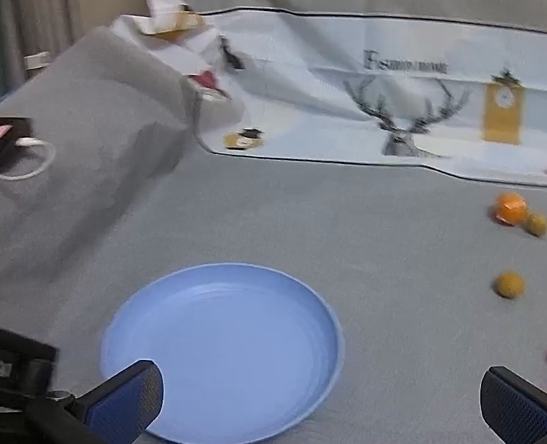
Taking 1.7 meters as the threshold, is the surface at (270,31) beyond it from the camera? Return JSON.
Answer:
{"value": false}
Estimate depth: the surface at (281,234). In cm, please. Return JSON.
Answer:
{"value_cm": 54.3}
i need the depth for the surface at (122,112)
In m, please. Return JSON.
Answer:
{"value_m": 0.541}
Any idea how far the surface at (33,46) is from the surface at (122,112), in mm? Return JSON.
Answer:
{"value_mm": 502}
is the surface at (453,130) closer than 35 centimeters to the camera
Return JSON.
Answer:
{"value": false}
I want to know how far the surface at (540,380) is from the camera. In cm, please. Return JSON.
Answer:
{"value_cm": 35.3}
